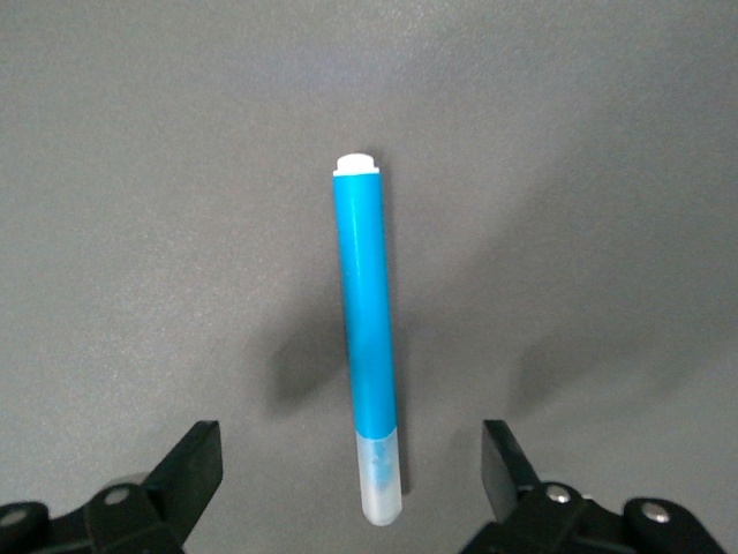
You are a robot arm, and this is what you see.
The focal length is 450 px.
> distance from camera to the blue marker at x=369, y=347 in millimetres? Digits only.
153
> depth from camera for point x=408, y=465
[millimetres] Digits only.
173
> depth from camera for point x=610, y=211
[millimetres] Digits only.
153
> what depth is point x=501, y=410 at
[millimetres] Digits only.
168
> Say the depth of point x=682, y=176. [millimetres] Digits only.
151
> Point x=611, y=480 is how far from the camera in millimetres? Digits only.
172
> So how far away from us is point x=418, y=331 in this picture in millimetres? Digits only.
163
